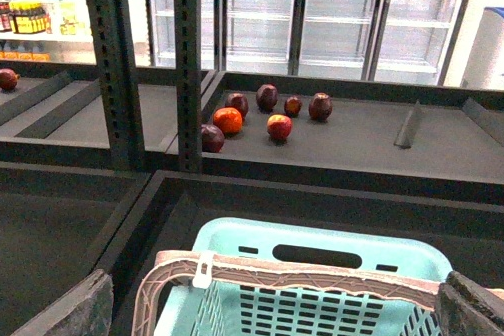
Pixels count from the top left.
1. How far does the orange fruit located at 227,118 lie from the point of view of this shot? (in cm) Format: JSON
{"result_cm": 122.4}
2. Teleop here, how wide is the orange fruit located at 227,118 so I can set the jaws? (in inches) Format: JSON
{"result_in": 3.6}
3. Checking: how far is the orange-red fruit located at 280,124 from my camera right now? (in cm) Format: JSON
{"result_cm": 121.1}
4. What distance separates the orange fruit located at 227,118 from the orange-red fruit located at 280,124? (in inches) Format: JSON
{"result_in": 6.4}
